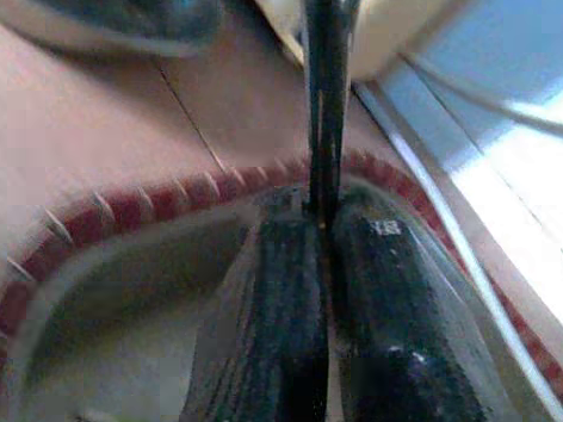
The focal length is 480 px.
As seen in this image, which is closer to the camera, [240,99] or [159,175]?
[159,175]

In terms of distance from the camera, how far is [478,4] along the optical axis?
372 mm

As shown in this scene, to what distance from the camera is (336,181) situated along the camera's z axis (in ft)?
0.26

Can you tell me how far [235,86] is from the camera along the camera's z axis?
279 mm

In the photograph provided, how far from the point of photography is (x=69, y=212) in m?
0.17

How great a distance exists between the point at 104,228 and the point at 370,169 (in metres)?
0.21

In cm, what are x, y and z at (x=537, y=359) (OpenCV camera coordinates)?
(17.4, 10.1, 33.4)

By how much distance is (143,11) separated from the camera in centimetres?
25.5

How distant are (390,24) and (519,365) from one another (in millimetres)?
238

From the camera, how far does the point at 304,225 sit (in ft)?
0.25

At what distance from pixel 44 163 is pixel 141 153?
4.3 cm

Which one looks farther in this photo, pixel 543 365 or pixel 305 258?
pixel 543 365

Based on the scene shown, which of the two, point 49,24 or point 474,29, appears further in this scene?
point 474,29

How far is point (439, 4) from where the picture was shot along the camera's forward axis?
324mm

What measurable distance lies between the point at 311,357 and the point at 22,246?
0.12m

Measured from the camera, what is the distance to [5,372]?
0.13m

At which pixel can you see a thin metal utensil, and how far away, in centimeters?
[325, 30], 6.7 centimeters

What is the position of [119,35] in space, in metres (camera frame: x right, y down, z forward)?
(-0.069, -0.074, 0.196)
